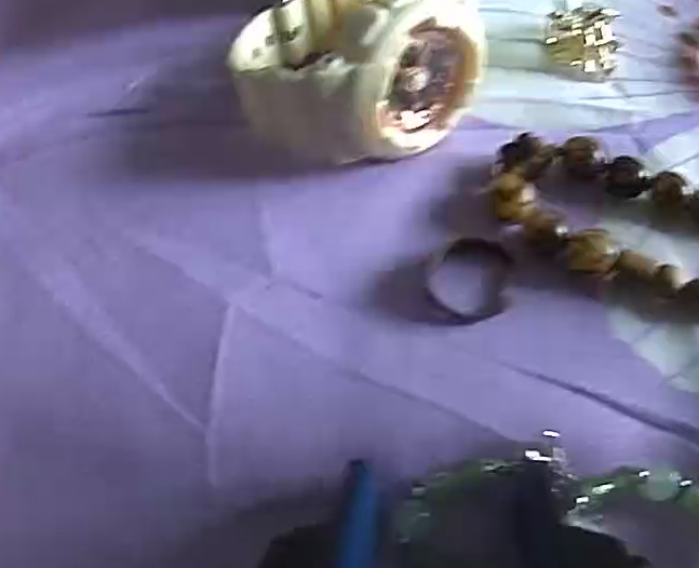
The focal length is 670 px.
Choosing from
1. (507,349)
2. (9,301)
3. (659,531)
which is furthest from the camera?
(9,301)

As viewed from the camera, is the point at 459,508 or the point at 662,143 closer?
the point at 459,508

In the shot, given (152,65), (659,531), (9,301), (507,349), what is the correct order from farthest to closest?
1. (152,65)
2. (9,301)
3. (507,349)
4. (659,531)

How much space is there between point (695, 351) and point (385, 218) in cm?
7.8

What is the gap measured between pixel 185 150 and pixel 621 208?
0.115 metres

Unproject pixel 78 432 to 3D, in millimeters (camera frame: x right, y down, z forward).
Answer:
(-63, 33, 140)

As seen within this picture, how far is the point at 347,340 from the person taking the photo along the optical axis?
143 mm

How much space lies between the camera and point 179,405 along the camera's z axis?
0.140 metres

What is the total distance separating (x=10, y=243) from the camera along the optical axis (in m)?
0.169

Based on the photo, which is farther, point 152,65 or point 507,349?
point 152,65

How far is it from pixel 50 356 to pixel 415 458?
91mm

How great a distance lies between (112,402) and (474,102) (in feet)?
0.392

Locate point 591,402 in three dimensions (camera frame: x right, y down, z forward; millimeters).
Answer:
(50, 24, 129)

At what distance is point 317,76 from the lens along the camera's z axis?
140 mm

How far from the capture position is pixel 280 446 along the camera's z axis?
13.3 centimetres

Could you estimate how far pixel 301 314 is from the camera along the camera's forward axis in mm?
148

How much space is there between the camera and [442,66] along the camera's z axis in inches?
6.04

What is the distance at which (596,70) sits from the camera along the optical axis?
0.578 ft

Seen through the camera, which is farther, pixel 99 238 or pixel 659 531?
pixel 99 238

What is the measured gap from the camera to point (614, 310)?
0.456ft

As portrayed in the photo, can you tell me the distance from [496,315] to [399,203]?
0.122ft

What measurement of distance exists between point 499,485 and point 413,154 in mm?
85

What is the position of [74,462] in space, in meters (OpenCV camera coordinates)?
(-0.063, 0.039, 0.136)
